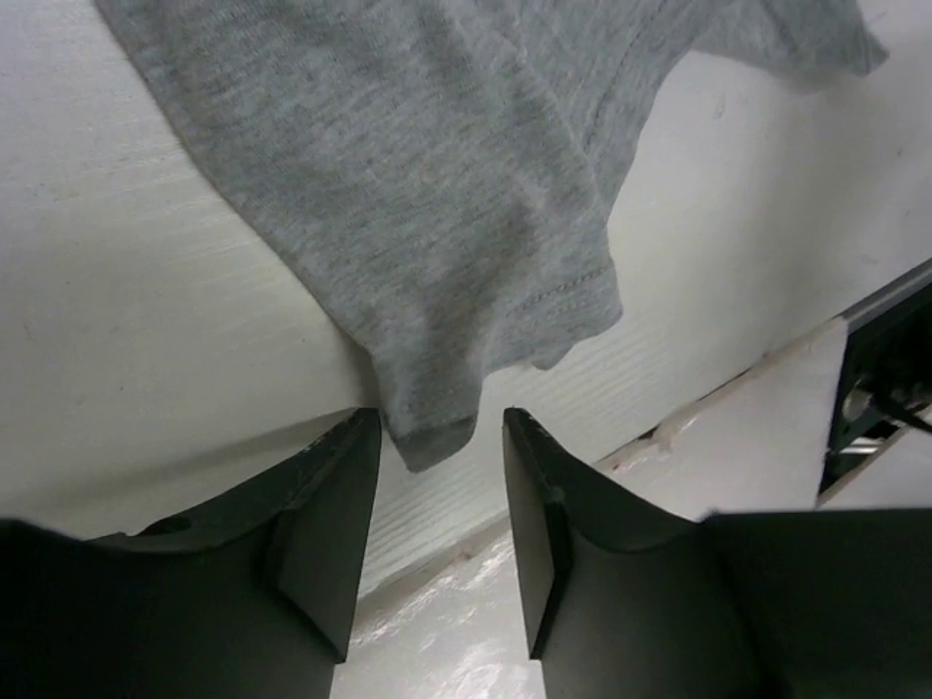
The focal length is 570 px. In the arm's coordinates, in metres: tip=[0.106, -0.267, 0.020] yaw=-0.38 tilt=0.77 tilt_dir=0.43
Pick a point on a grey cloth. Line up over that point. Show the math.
Grey cloth: pixel (428, 153)
Going straight down, the gripper lands at: (425, 412)
Gap right in the image ≈ 0.006 m
Gap up in the image ≈ 0.067 m
Image right, in the arm's axes = (cos(yaw), sin(yaw)) = (cos(-0.38), sin(-0.38)) = (0.929, -0.371)
Image up, in the arm's axes = (-sin(yaw), cos(yaw)) = (0.371, 0.929)
Move = gap right × image right + gap up × image up = 0.006 × (0.929, -0.371) + 0.067 × (0.371, 0.929) = (0.030, 0.060) m
Target = tip + move = (0.106, -0.267) + (0.030, 0.060) = (0.136, -0.207) m
Distance to move = √(0.030² + 0.060²) = 0.067 m
Already lined up (within 0.02 m)? 0.067 ≥ 0.02, so no
